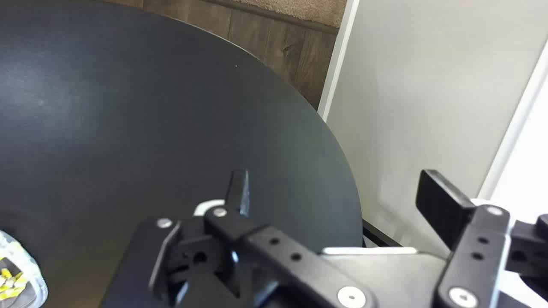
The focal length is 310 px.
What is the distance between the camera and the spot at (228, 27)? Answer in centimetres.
The depth is 125.7 cm.
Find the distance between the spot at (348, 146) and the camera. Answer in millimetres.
The depth is 1075 mm.
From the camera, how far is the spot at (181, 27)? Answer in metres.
I'd estimate 0.471 m.
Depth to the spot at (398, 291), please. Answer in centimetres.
About 8.1 cm.
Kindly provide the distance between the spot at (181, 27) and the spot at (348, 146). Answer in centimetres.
They're about 73.7 cm apart.
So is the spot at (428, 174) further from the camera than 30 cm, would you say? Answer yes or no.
no
